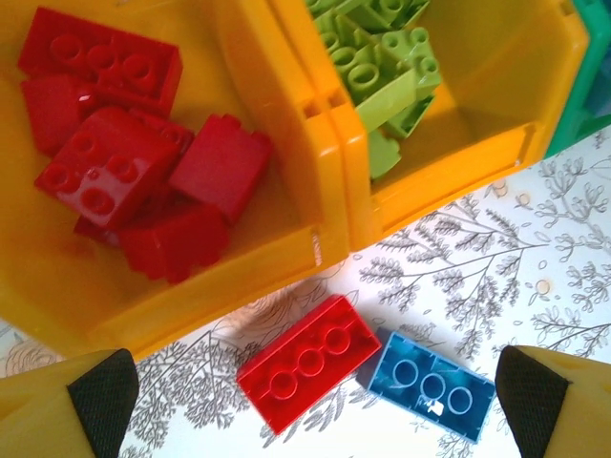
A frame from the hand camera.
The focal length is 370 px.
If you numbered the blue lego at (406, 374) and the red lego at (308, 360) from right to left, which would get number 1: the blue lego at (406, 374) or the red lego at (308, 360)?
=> the blue lego
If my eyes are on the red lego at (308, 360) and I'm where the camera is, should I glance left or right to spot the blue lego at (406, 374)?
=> right
